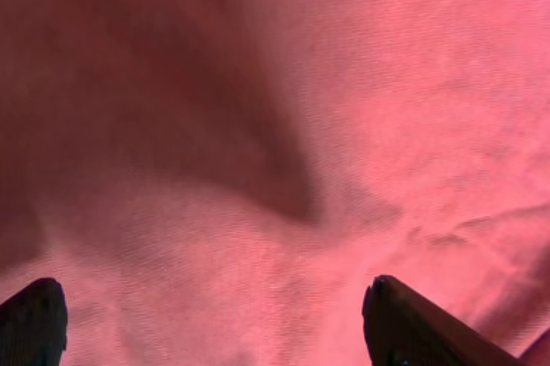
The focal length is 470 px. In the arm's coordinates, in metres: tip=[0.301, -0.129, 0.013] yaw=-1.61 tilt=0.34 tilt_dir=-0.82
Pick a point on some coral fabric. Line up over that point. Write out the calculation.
Coral fabric: pixel (210, 94)
Going straight down, the gripper lands at: (189, 249)
Gap right in the image ≈ 0.005 m
Gap up in the image ≈ 0.039 m
Image right, in the arm's axes = (cos(yaw), sin(yaw)) = (cos(-1.61), sin(-1.61)) = (-0.039, -0.999)
Image up, in the arm's axes = (-sin(yaw), cos(yaw)) = (0.999, -0.039)
Move = gap right × image right + gap up × image up = 0.005 × (-0.039, -0.999) + 0.039 × (0.999, -0.039) = (0.039, -0.007) m
New position = tip + move = (0.301, -0.129) + (0.039, -0.007) = (0.340, -0.136) m
Distance to move = √(0.039² + (-0.007)²) = 0.040 m
Lined up to begin with (within 0.02 m)? 0.040 ≥ 0.02, so no
